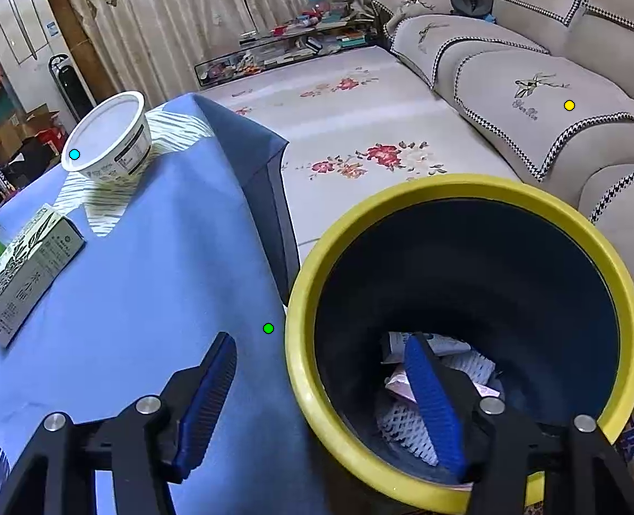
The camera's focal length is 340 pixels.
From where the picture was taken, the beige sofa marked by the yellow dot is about 0.611 m away.
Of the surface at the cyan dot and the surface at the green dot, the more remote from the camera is the surface at the cyan dot.
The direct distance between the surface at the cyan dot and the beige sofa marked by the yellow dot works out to 0.981 m.
